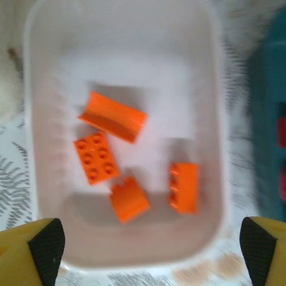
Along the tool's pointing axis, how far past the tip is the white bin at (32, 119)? That'd be 10.5 cm.
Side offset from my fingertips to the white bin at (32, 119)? Something like 9.5 cm to the left.
